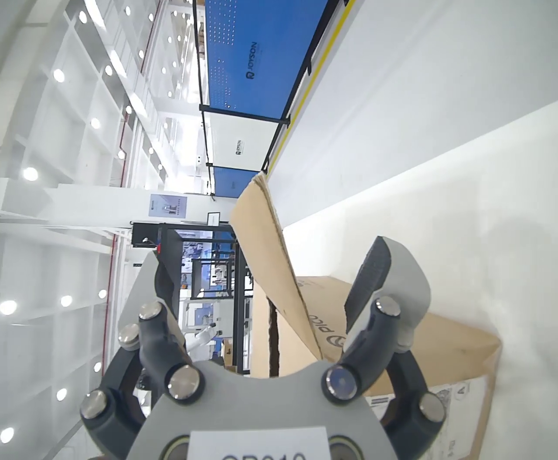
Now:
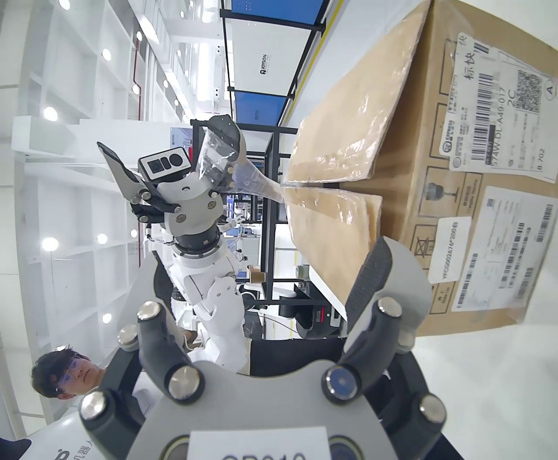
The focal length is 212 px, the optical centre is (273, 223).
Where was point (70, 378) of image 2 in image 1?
out of view
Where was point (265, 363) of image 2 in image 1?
out of view
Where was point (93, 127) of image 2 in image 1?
[71, 191]
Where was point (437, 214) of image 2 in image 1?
out of view
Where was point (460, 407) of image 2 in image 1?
out of view
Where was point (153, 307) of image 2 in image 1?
on the gripper
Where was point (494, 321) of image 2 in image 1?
out of view
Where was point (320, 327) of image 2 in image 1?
hidden
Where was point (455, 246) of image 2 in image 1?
out of view
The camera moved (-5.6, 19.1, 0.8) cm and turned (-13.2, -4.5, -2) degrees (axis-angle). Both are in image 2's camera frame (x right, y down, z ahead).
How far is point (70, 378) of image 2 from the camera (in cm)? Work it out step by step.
Same point in image 1: out of view, so can't triangulate
Depth by eye ≈ 75.3 cm
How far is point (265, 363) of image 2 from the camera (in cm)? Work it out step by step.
Same point in image 1: out of view, so can't triangulate
Depth by eye ≈ 85.8 cm
